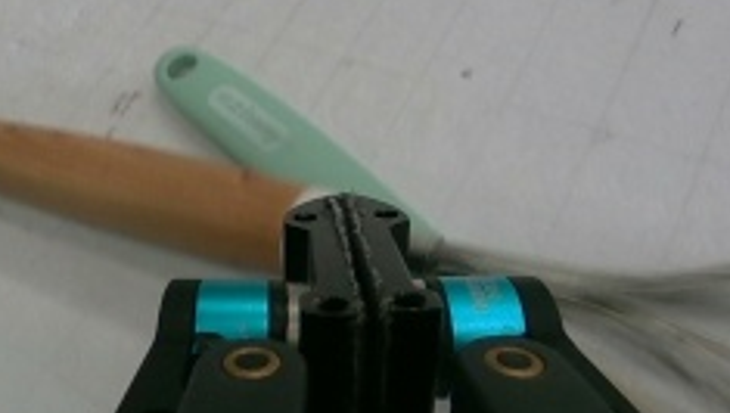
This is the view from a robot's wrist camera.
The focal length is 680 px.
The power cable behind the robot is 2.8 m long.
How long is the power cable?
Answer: 2.8 m
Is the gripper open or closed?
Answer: The gripper is closed.
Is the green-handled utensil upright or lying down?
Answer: Lying down
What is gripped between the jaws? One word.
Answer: Nothing
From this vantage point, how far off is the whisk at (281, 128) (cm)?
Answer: Roughly 15.1 cm.
